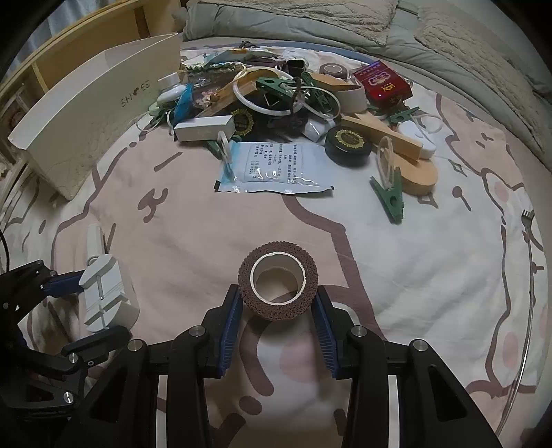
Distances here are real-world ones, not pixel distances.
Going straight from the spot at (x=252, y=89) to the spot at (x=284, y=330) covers 19 centimeters.
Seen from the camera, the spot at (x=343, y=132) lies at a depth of 16 centimeters.
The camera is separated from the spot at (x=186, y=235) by 14 centimeters.
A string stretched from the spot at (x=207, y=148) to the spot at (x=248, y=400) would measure 20 centimeters.
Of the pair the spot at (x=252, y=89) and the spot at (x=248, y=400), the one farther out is the spot at (x=252, y=89).
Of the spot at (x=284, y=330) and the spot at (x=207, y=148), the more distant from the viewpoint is the spot at (x=207, y=148).
